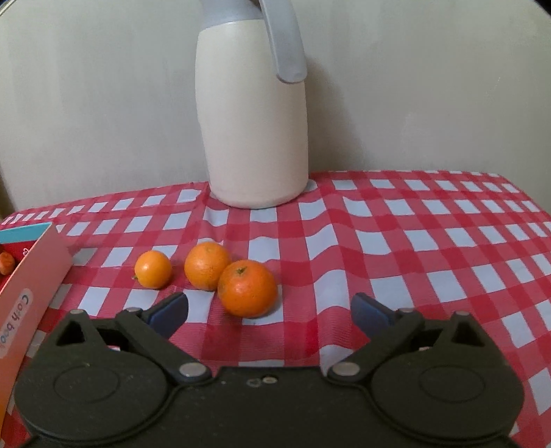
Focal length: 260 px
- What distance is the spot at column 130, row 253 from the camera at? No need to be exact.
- The depth of the spot at column 130, row 253 is 25 centimeters.
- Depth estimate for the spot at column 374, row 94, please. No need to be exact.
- Looking through the camera, the spot at column 374, row 94 is about 35 centimeters away.
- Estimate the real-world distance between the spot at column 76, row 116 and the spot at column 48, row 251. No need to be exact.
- The distance of the spot at column 76, row 116 from the spot at column 48, row 251 is about 30 centimeters.
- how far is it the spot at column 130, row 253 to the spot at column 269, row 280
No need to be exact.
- A straight line from the spot at column 130, row 253 to the spot at column 269, row 280 would be 17 centimeters long.
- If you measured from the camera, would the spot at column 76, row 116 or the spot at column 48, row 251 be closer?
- Of the spot at column 76, row 116 and the spot at column 48, row 251, the lower depth value goes to the spot at column 48, row 251.
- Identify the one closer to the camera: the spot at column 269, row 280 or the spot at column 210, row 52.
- The spot at column 269, row 280 and the spot at column 210, row 52 differ in depth, and the closer of them is the spot at column 269, row 280.
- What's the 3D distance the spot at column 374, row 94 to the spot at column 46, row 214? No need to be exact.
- The Euclidean distance from the spot at column 374, row 94 to the spot at column 46, row 214 measures 61 centimeters.
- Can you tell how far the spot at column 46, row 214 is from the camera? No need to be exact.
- As far as I can tell, the spot at column 46, row 214 is 35 centimeters from the camera.
